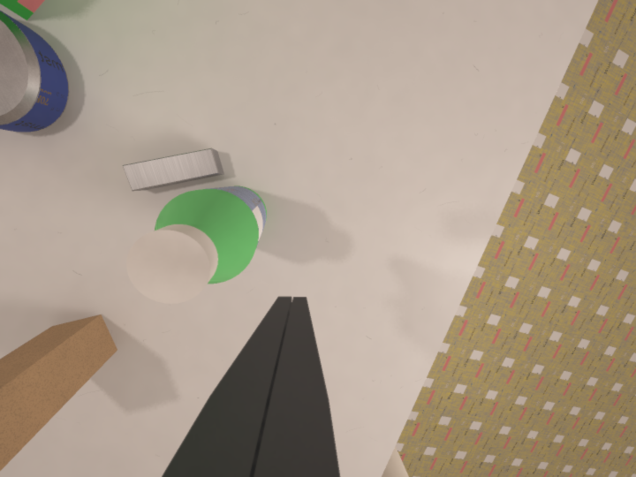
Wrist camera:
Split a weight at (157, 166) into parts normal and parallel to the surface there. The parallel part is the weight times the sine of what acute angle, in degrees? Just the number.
0

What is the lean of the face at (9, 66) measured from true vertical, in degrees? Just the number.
90

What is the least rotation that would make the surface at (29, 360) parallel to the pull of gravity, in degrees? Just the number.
0

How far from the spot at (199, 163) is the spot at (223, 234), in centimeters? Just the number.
13

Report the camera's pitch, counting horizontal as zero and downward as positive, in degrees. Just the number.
75

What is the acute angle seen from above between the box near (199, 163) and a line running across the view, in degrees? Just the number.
12

